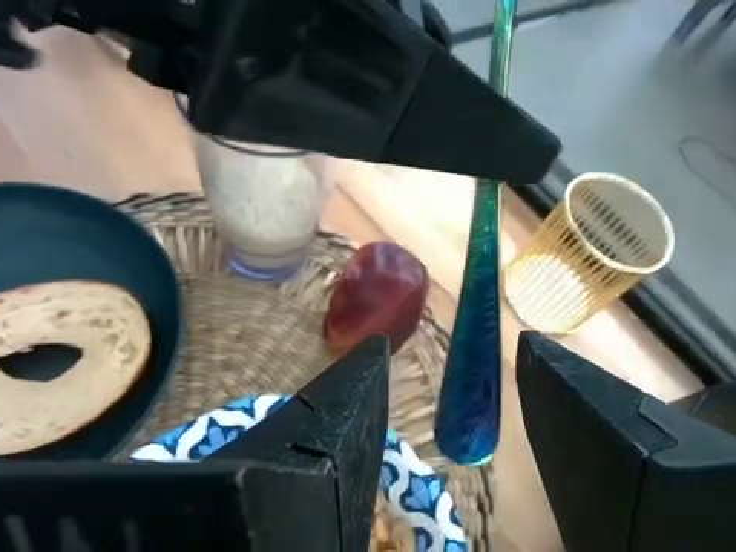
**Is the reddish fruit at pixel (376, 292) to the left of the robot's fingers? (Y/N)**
Y.

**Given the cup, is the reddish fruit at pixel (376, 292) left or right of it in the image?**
Left.

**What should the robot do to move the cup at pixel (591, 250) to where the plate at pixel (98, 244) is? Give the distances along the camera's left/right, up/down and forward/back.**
Left: 30.4 centimeters, up: 0.3 centimeters, back: 1.0 centimeters.

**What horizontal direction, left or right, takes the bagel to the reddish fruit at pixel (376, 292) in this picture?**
Right.

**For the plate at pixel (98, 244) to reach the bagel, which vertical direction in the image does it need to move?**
Down.

